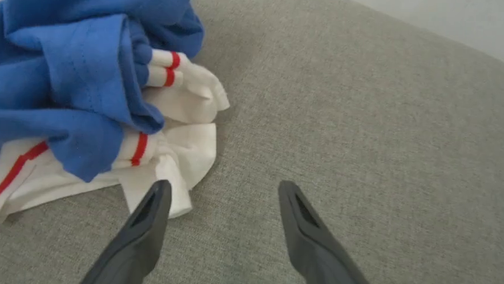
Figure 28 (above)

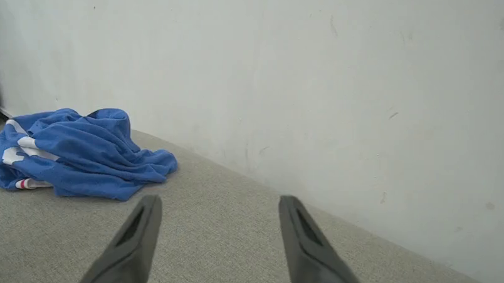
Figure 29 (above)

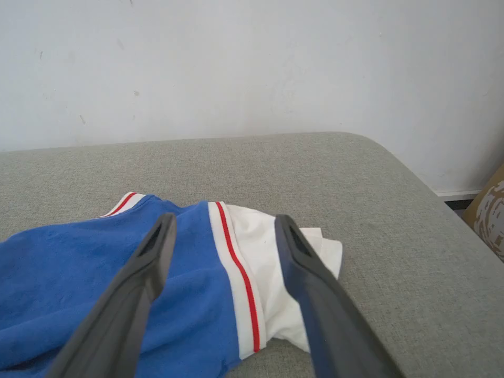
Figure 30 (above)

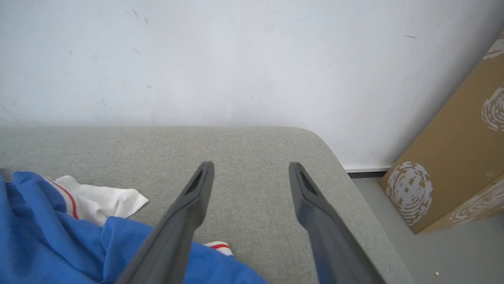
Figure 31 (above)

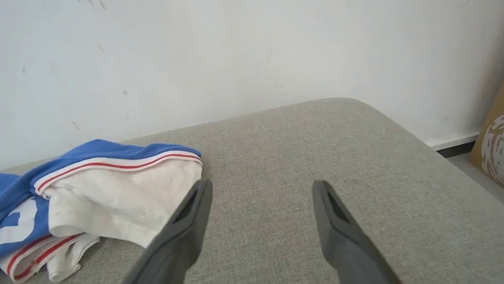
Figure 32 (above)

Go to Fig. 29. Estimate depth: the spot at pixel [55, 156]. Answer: 34.3 cm
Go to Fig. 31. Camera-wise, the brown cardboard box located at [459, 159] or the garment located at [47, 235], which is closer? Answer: the garment
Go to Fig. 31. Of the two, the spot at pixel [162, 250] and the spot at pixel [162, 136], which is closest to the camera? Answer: the spot at pixel [162, 250]
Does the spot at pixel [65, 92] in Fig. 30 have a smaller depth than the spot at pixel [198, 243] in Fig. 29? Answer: no
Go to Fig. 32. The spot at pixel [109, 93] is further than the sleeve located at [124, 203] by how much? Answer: 28.0 cm
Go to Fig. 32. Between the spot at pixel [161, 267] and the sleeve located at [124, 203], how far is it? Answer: 20.2 cm
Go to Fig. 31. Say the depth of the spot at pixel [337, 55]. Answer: 50.3 cm
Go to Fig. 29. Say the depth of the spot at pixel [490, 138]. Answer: 40.1 cm
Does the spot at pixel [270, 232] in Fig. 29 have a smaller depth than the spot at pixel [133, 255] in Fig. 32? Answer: no
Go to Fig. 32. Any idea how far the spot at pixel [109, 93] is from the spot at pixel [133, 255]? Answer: 38.7 cm
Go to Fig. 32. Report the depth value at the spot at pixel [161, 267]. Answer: 7.1 cm
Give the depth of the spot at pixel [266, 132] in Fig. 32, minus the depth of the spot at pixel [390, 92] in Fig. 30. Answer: -15.9 cm
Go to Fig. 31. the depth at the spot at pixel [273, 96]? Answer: 56.2 cm
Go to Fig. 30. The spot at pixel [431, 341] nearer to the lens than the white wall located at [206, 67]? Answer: yes
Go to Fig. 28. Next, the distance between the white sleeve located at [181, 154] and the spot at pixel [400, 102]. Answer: 19.8 cm
